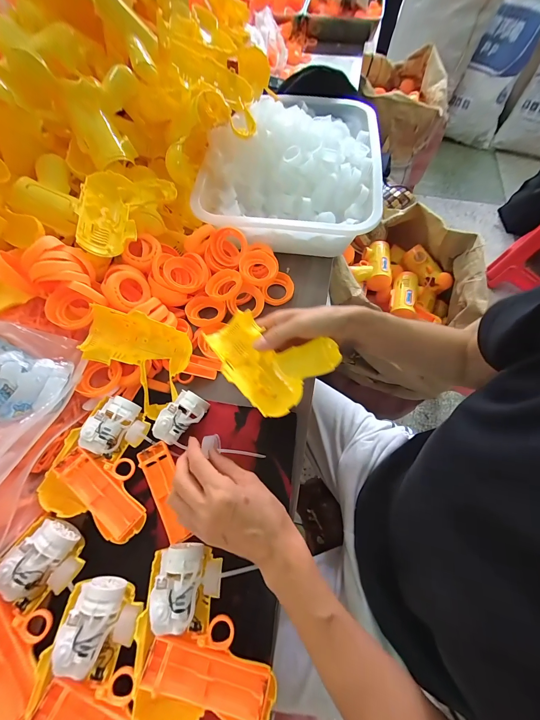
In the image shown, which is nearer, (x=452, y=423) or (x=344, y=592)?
(x=452, y=423)

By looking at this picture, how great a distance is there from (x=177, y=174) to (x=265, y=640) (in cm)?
60.6

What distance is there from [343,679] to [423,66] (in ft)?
5.742

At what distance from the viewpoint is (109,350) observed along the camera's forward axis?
361 mm

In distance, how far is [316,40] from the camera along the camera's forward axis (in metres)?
0.872

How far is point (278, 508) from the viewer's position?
0.908 feet

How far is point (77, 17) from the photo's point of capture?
45.5 centimetres

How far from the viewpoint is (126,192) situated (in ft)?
1.367

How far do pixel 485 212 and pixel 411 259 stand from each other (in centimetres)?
119.7

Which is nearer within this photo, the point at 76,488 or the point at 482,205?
the point at 76,488

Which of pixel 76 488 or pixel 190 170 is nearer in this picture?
pixel 76 488

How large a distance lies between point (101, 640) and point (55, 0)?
2.876 feet

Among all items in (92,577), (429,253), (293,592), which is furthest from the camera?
(429,253)

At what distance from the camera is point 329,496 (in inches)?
20.44

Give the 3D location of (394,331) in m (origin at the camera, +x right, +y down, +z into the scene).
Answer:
(0.156, -0.035, 0.346)

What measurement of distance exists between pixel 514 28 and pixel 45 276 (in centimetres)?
228.4

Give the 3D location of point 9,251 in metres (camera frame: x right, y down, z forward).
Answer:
(-0.348, -0.146, 0.372)

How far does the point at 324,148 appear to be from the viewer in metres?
0.443

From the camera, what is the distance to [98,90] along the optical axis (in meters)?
0.395

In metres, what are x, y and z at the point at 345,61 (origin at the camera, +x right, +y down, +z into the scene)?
(0.231, -0.914, 0.852)

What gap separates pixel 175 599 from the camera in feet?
0.853

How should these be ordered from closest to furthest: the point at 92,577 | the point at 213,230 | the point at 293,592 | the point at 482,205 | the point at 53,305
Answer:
the point at 293,592
the point at 92,577
the point at 53,305
the point at 213,230
the point at 482,205

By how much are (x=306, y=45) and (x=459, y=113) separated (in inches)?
49.30
